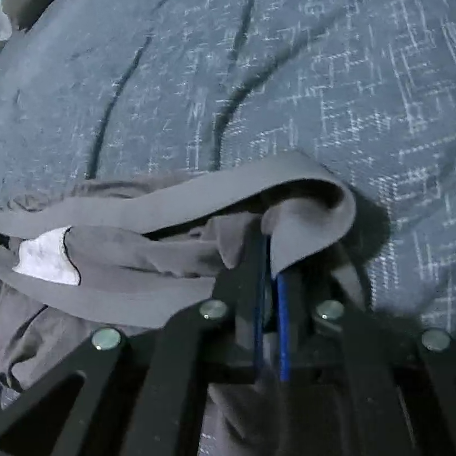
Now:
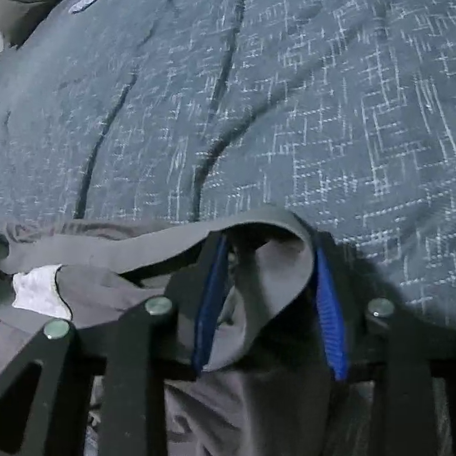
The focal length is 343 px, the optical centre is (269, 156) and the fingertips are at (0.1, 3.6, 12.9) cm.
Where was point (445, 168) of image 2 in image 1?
out of view
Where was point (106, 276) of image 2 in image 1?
[119, 234]
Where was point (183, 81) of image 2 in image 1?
[200, 37]
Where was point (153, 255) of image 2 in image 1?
[171, 212]
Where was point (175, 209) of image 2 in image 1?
[194, 159]
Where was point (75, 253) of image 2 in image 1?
[86, 215]
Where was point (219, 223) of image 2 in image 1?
[244, 174]
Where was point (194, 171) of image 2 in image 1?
[214, 119]
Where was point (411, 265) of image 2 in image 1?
[453, 203]
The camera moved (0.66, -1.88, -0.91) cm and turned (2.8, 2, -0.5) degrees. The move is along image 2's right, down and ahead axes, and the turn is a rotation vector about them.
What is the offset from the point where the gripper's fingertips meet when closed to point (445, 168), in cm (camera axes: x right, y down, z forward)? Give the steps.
Match in image 1: out of view, so can't triangulate
Estimated depth ≈ 12.8 cm
Right of the camera ≈ 7.3 cm
Down from the camera ≈ 0.5 cm
Offset = (right, down, depth) - fingertips = (7.3, 0.5, 12.8) - (0.1, 3.6, 12.9) = (7.2, -3.1, -0.1) cm
Between the fingers? no
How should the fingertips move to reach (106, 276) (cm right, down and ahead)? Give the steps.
Match in image 1: (119, 234)
Lens distortion: too large to triangulate
Estimated depth ≈ 15.8 cm
Right of the camera ≈ -8.5 cm
Down from the camera ≈ 6.3 cm
Offset = (right, down, depth) - fingertips = (-8.5, 6.3, 15.8) - (0.1, 3.6, 12.9) = (-8.6, 2.7, 2.9) cm
Between the fingers? no
